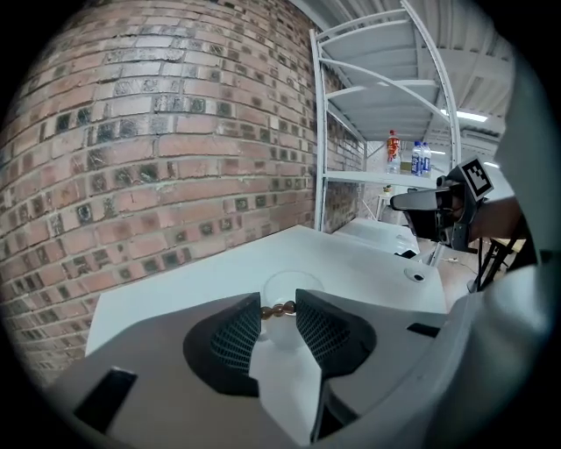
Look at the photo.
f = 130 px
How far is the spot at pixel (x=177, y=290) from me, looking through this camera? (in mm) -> 244 mm.
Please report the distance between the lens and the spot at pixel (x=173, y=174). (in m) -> 0.278 m.
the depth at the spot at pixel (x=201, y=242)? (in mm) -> 369 mm.
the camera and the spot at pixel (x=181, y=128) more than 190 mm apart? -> Yes.
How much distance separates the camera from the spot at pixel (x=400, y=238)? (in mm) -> 849 mm.
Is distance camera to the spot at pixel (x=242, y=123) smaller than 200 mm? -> No.
